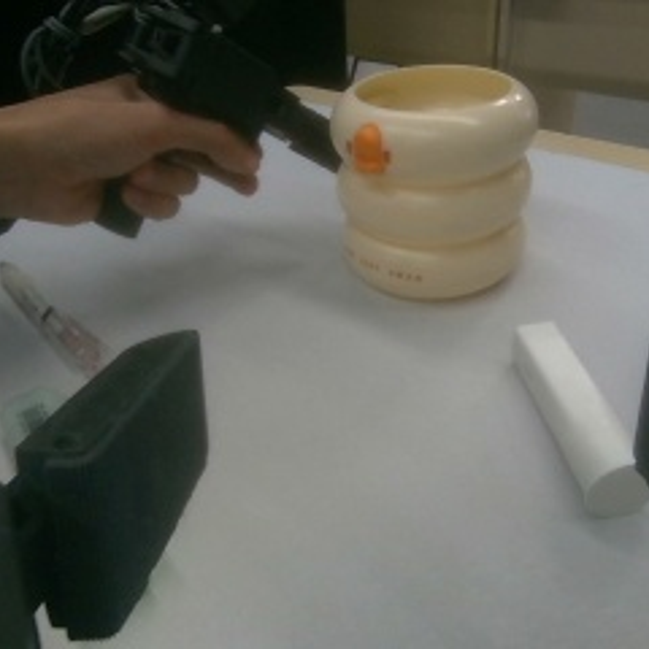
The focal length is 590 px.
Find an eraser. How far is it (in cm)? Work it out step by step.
Position in the image: (596, 444)
Edges: (553, 430), (607, 404)
Size in the image = sqrt((607 - 553)^2 + (430 - 404)^2) = 60 px
Physical size: about 2.1 cm
Distance = focal length * physical size / size in the image = 590 * 2.1 / 60 = 20.6 cm
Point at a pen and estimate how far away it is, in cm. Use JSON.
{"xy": [79, 347], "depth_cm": 30.0}
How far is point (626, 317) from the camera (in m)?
0.294
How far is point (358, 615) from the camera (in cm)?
18.5
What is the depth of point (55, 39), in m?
0.280
